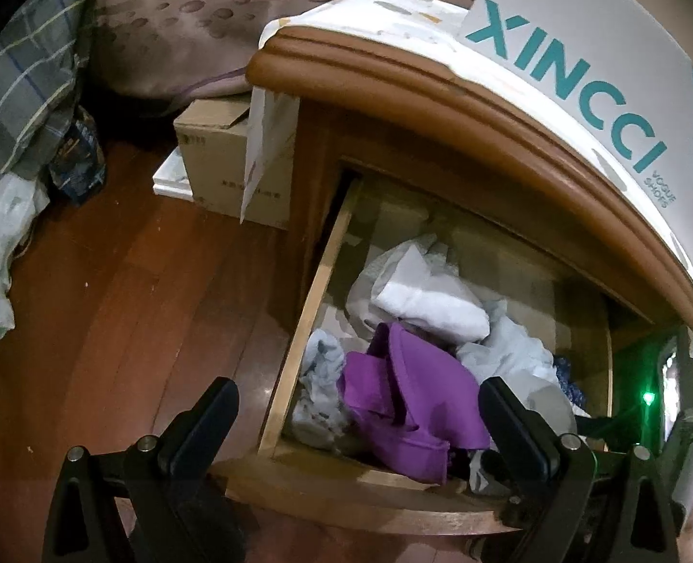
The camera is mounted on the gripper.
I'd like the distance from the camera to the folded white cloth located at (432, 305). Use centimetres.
~20.9 centimetres
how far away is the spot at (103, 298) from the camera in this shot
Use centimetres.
~46.8 centimetres
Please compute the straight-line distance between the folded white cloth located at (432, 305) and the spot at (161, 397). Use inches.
~19.0 inches
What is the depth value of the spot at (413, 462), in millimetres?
~149 millimetres
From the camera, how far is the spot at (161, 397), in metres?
~0.422 metres
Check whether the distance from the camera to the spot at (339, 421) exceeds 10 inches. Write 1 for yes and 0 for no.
0
